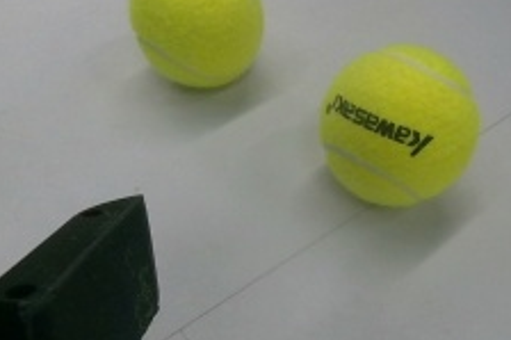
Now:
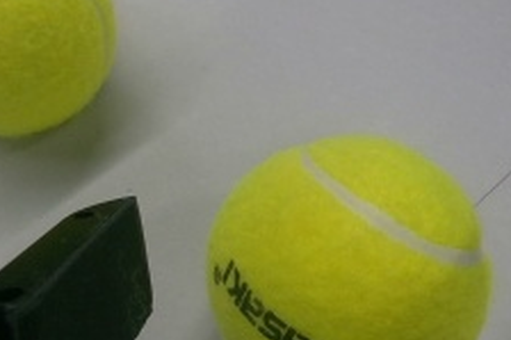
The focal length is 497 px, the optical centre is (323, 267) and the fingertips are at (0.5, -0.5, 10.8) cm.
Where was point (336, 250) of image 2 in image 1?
[391, 73]
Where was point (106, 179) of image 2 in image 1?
[247, 116]
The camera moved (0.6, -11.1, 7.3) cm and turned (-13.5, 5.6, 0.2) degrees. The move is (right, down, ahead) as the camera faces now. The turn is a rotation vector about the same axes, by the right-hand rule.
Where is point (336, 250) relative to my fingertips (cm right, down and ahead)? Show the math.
Same point in image 1: (391, 73)
Lens distortion: small
Without the rotation = (391, 73) rotated by (13.5, -5.6, -0.2) degrees = (347, -76)
Shift in y = -76 − 250 = -326 px
Pixels from centre = -76 − 267 = -343 px
Depth = (focal length × move down − pixels from centre × move ahead) ÷ shift = (497 × (-11.1) − (-343) × 7.3) ÷ (-326) = (-5516.7 − (-2503.9)) ÷ (-326) = -3012.8 ÷ (-326) = 9.2 cm
Right of the camera = (x − centre x) × depth ÷ focal length = (336 − 323) × 9.2 ÷ 497 = 0.2 cm
Down from the camera = (y − centre y) × depth ÷ focal length = (250 − 267) × 9.2 ÷ 497 = -0.3 cm
Offset = (right, down, depth) − fingertips = (0.2, -0.3, 9.2) − (0.5, -0.5, 10.8) = (-0.3, 0.2, -1.6) cm
Would the fingertips close on that exact spot? yes
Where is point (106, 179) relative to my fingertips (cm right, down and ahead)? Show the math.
Same point in image 1: (247, 116)
Lens distortion: small
Without the rotation = (247, 116) rotated by (13.5, -5.6, -0.2) degrees = (184, -29)
Shift in y = -29 − 179 = -208 px
Pixels from centre = -29 − 267 = -296 px
Depth = (focal length × move down − pixels from centre × move ahead) ÷ shift = (497 × (-11.1) − (-296) × 7.3) ÷ (-208) = (-5516.7 − (-2160.8)) ÷ (-208) = -3355.9 ÷ (-208) = 16.1 cm
Right of the camera = (x − centre x) × depth ÷ focal length = (106 − 323) × 16.1 ÷ 497 = -7.0 cm
Down from the camera = (y − centre y) × depth ÷ focal length = (179 − 267) × 16.1 ÷ 497 = -2.9 cm
Offset = (right, down, depth) − fingertips = (-7.0, -2.9, 16.1) − (0.5, -0.5, 10.8) = (-7.5, -2.4, 5.3) cm
Would the fingertips close on that exact spot? no
